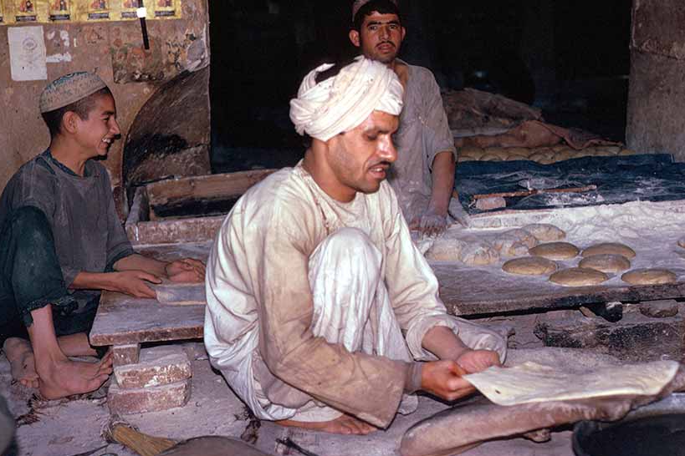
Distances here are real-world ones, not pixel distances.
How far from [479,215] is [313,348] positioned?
2.25m

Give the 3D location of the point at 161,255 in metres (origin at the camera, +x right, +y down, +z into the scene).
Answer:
(-0.90, 0.14, 4.67)

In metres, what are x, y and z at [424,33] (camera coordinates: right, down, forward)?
(1.05, -2.48, 11.81)

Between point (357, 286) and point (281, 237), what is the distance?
295 mm

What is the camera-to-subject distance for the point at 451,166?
513cm

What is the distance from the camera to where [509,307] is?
3.82 metres

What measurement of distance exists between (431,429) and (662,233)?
2.28 metres

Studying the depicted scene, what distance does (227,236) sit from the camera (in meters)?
3.08

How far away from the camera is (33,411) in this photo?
3.86 m

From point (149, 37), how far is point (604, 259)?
9.71 ft

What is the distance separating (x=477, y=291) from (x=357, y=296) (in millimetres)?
1100

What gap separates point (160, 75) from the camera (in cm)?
554

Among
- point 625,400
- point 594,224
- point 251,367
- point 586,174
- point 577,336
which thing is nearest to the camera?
point 625,400

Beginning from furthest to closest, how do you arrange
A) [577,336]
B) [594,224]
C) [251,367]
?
1. [594,224]
2. [577,336]
3. [251,367]

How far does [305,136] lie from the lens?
10.1 feet

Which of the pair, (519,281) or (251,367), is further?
(519,281)

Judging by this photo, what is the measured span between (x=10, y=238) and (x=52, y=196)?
0.87ft

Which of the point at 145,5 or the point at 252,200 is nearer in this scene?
the point at 252,200

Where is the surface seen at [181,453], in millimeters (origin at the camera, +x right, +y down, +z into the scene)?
(-531, 748, 3061)

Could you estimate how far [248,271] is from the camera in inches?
119

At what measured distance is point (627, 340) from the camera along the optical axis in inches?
157

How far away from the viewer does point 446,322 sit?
3182 mm
